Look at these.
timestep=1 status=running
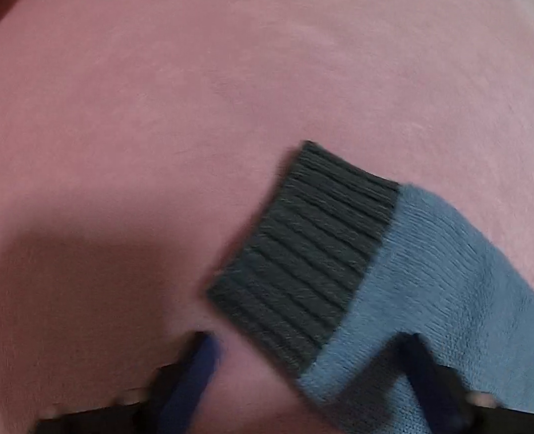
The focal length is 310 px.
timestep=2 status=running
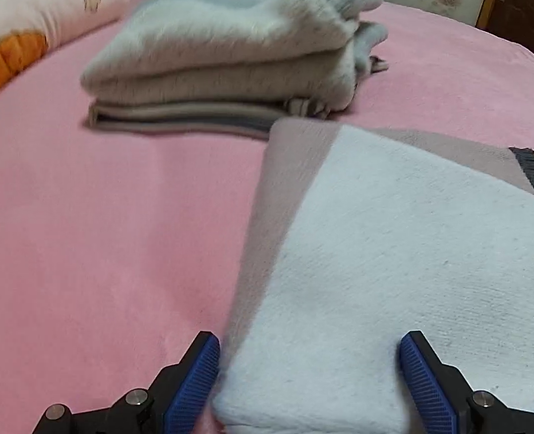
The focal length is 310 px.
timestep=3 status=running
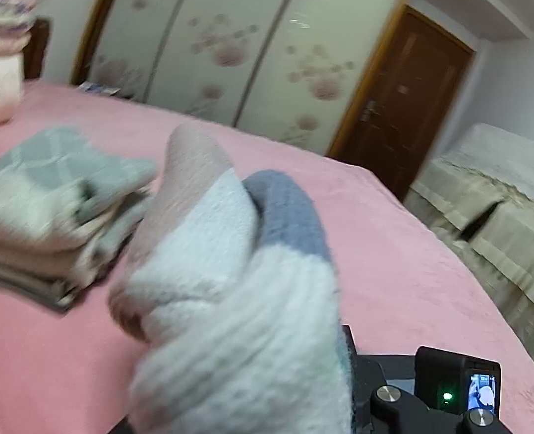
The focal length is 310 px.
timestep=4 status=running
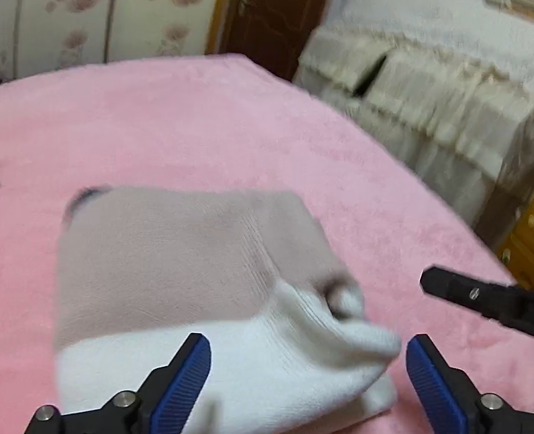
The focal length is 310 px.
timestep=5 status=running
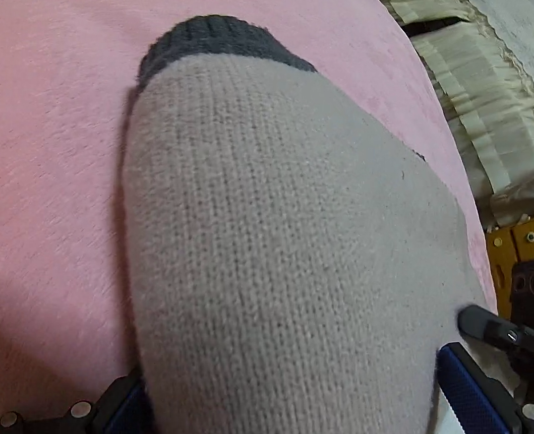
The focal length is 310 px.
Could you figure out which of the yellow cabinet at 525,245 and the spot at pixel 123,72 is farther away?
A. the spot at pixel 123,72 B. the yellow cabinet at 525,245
B
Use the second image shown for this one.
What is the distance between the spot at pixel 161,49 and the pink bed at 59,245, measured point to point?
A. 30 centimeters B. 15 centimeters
B
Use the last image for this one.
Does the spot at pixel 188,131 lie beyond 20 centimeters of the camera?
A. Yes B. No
B
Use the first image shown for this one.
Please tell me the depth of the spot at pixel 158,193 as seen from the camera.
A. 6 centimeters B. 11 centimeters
B
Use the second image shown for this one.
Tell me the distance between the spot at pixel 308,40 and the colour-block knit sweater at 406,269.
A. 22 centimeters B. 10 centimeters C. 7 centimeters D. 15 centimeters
D
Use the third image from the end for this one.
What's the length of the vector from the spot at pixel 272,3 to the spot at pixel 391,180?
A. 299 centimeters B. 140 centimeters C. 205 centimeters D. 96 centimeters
C
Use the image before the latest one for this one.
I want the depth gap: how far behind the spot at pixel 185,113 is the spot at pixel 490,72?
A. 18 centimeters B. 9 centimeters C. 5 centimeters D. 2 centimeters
A
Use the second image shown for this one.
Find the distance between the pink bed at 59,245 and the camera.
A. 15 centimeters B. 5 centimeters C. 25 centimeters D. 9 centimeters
A
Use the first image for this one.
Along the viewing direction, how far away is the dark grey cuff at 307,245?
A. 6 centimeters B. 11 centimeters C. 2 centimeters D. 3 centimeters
B
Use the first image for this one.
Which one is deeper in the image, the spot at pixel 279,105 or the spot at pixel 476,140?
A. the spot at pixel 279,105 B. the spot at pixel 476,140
B
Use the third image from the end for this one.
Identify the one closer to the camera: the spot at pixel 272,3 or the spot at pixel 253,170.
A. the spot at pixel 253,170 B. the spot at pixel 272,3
A
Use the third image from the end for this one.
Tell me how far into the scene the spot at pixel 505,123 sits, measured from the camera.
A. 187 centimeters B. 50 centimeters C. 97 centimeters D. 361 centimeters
A
